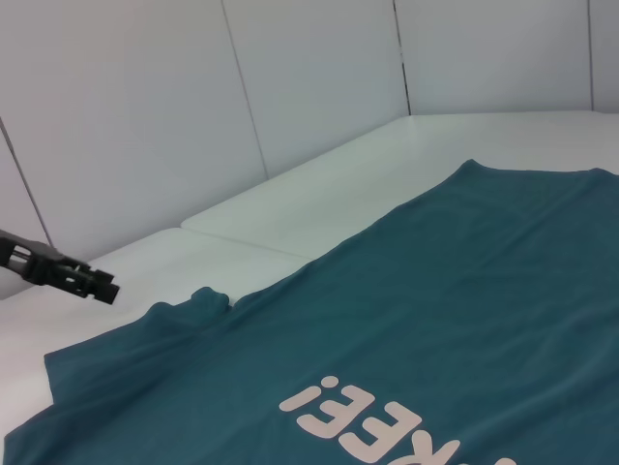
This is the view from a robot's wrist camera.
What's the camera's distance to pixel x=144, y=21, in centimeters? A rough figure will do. approx. 88 centimeters
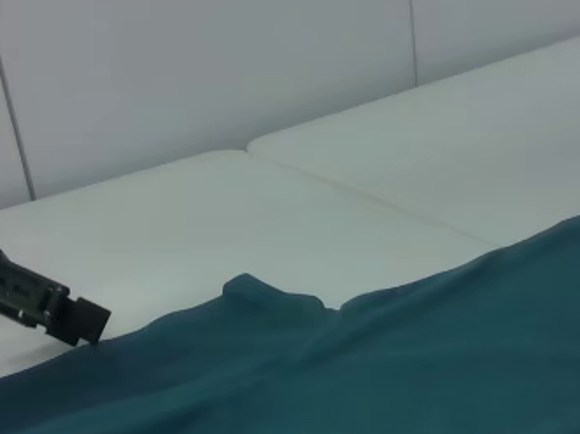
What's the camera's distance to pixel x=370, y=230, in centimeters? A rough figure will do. approx. 70 centimeters
